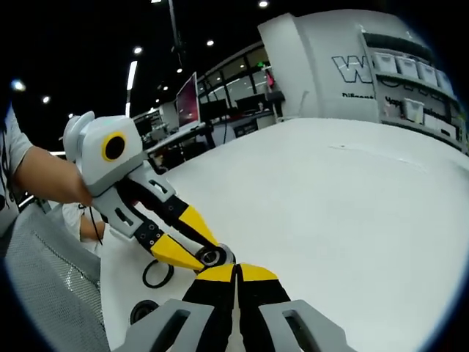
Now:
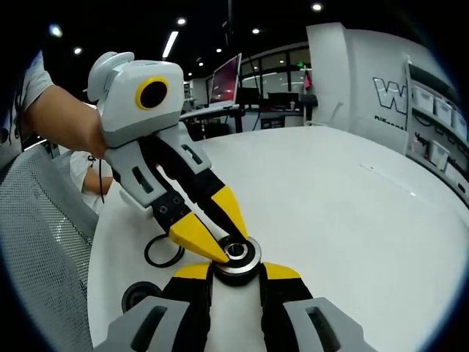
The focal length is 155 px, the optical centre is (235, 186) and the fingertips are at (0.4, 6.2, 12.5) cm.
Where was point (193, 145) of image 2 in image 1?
[159, 178]
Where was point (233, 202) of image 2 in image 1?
[198, 218]
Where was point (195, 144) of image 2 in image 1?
[160, 177]
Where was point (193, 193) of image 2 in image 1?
[166, 218]
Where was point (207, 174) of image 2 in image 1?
[172, 200]
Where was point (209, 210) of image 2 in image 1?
[182, 229]
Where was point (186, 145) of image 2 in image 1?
[152, 180]
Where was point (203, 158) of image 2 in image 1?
[167, 187]
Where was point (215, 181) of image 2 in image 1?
[180, 204]
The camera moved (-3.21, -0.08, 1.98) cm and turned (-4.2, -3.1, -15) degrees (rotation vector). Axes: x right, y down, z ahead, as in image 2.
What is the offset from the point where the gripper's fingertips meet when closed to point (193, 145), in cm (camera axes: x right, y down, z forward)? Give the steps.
In image 1: (159, 178)
Lens distortion: too large to triangulate
Depth by eye ≈ 13.6 cm
Right of the camera ≈ -3.9 cm
Down from the camera ≈ -3.8 cm
From the fingertips = (right, down, depth) - fingertips = (-3.9, -3.8, 13.6) - (0.4, 6.2, 12.5) = (-4.3, -10.0, 1.1) cm
Would closing now pinch that exact spot? no
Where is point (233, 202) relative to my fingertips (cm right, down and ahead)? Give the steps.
In image 1: (198, 218)
Lens distortion: small
With the camera's turn undone = (198, 218) rotated by (4.2, 3.1, 15) degrees = (202, 197)
Parallax in x = 202 - 233 = -31 px
Pixels from centre = 202 - 235 = -33 px
Depth = (focal length * move right - pixels from centre * move ahead) / parallax = (155 * (-3.21) - (-33) * 1.98) / (-31) = (-497.55 - (-65.34)) / (-31) = -432.21 / (-31) = 13.9 cm
Right of the camera = (x - centre x) * depth / focal length = (233 - 235) * 13.9 / 155 = -0.2 cm
Down from the camera = (y - centre y) * depth / focal length = (202 - 186) * 13.9 / 155 = 1.4 cm
From the fingertips = (right, down, depth) - fingertips = (-0.2, 1.4, 13.9) - (0.4, 6.2, 12.5) = (-0.6, -4.8, 1.4) cm
Would closing now pinch that exact spot? no
